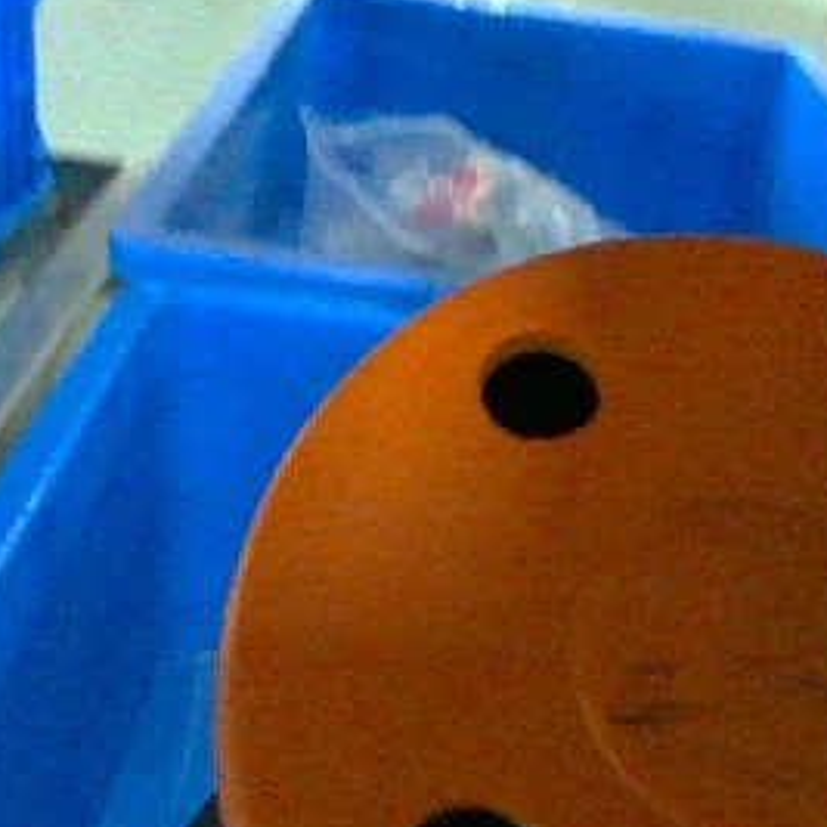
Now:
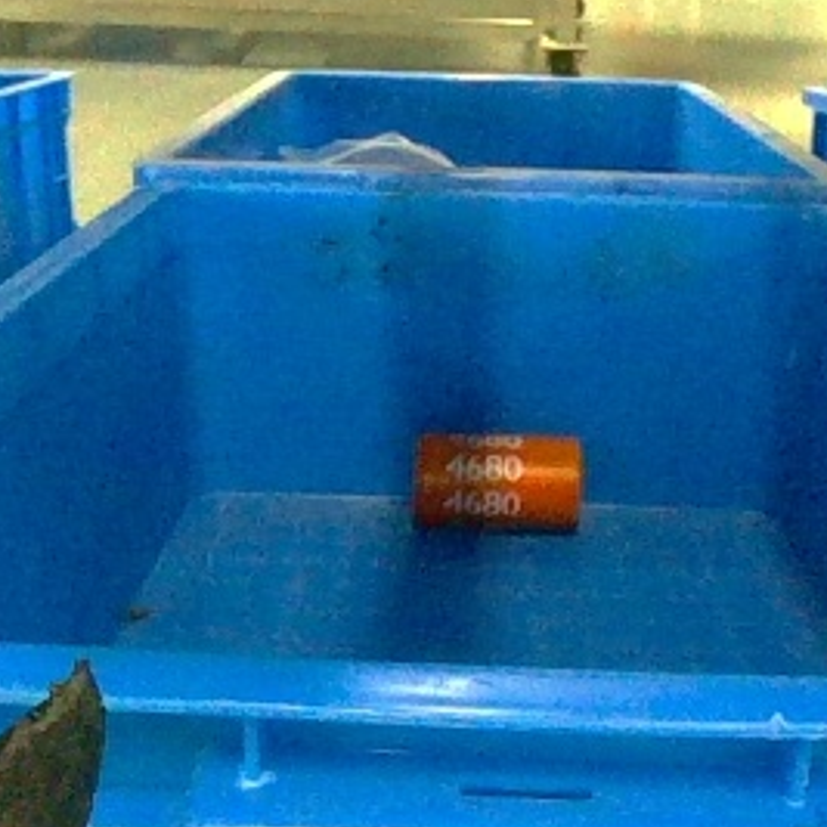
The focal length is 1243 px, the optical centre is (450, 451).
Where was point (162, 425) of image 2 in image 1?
[128, 626]
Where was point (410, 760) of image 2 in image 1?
out of view
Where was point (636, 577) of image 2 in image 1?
out of view
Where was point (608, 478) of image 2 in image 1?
hidden
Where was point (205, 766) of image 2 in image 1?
out of view
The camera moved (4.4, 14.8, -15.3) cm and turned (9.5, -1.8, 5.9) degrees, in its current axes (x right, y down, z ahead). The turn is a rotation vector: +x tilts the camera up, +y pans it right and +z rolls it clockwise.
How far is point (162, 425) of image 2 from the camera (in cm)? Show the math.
Same point in image 1: (128, 626)
Lens distortion: small
Corrected for the turn = (128, 626) rotated by (-9.5, 1.8, -5.9) degrees = (188, 873)
Parallax in y = 873 - 425 = 448 px
Pixels from centre = 873 - 451 = 422 px
Depth = (focal length × move down - pixels from centre × move ahead) / parallax = (1243 × 14.8 - 422 × (-15.3)) / 448 = (18396.4 - (-6456.6)) / 448 = 24853 / 448 = 55.5 cm
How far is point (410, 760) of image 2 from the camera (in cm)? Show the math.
Same point in image 1: out of view, so can't triangulate
Estimated depth ≈ 18.9 cm
